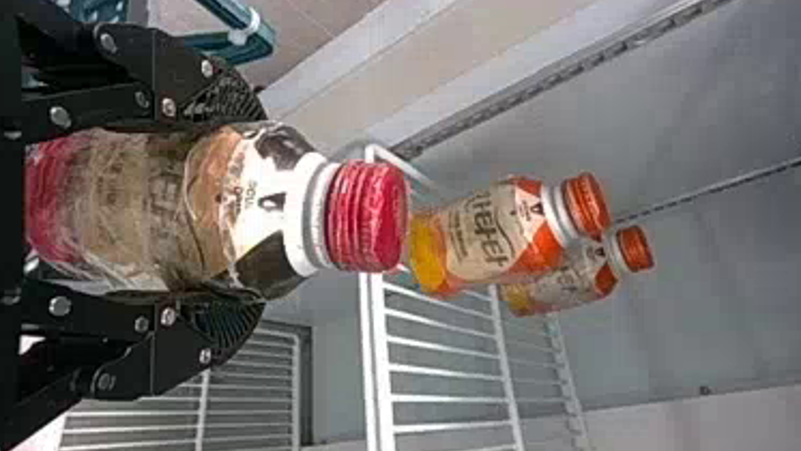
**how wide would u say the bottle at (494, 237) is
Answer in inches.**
2.5 in

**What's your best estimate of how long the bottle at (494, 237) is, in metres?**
0.131 m

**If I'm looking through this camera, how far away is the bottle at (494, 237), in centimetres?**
29.0 cm

